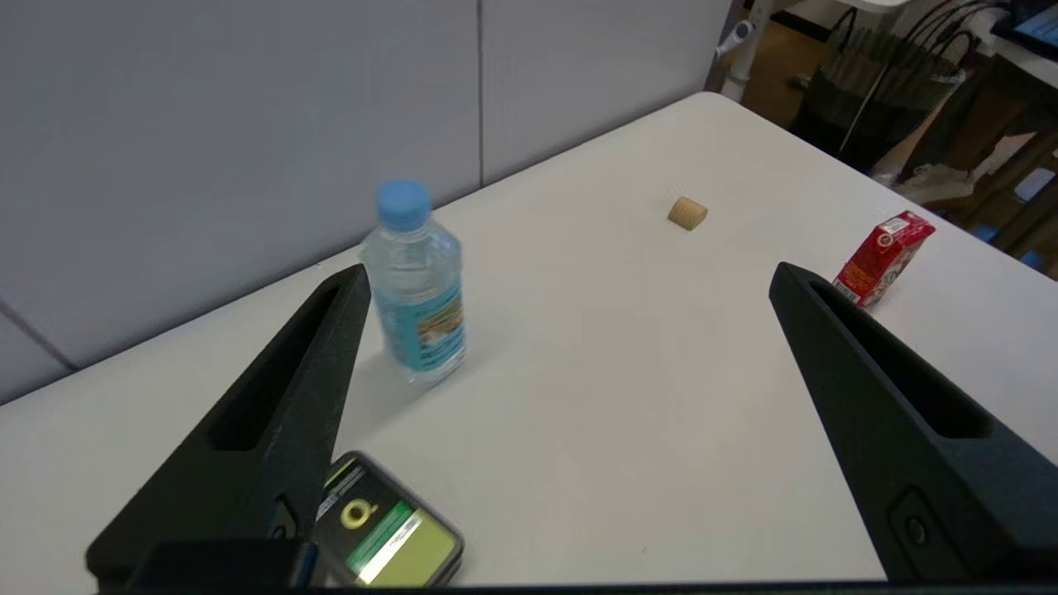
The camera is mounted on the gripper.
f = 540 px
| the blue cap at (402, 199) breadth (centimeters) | 3.1 |
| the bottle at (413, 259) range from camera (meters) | 0.333 |
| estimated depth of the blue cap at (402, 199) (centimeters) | 31.3 |
